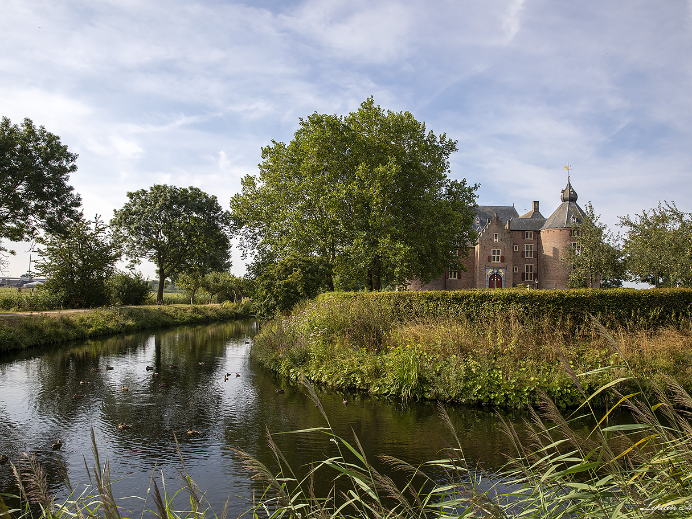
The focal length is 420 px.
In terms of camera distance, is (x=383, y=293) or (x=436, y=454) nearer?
(x=436, y=454)

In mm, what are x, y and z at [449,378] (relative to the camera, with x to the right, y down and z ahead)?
(2427, 2803, 10009)

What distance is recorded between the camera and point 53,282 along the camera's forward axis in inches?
1070

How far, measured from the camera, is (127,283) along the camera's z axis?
3508 cm

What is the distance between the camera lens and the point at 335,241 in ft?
74.0

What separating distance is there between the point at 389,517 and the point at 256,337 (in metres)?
16.5

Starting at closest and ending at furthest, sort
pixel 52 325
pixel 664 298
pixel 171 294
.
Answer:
pixel 664 298 < pixel 52 325 < pixel 171 294

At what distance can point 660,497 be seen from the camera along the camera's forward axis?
6.96ft

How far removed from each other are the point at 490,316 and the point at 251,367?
8235mm

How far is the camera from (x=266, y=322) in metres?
22.0

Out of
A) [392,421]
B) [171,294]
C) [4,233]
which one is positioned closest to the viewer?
[392,421]

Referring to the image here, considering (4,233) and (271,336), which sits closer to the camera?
(271,336)

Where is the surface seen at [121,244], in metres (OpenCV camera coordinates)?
(-19.67, -1.30, 36.75)

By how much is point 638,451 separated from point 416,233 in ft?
65.3

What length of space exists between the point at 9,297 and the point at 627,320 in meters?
31.8

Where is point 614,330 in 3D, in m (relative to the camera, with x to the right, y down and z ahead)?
(7.18, 1.89, 11.41)

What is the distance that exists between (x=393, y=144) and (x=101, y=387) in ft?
58.9

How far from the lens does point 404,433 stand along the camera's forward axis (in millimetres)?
7875

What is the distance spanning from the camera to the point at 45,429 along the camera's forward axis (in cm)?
788

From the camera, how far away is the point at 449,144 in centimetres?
2684

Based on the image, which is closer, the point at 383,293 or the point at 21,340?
the point at 383,293

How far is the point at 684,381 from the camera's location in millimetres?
9071

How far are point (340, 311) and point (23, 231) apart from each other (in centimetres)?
2322
